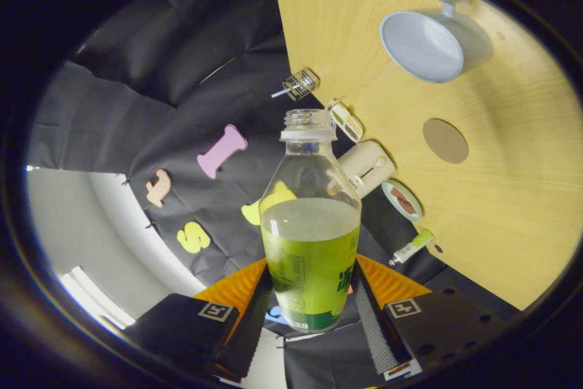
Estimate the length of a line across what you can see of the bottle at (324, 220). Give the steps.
Real size ≈ 5.6 cm
Edges: (260, 220), (359, 220)
Apparent size = 359 - 260 = 99 px
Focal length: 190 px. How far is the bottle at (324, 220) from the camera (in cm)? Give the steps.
Depth = focal length * real size / apparent size = 190 * 5.6 / 99 = 10.7 cm
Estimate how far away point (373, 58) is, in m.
0.277
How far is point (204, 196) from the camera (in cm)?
90.1
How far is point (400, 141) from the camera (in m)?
0.486
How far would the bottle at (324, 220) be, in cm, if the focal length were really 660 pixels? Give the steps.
Depth = focal length * real size / apparent size = 660 * 5.6 / 99 = 37.3 cm
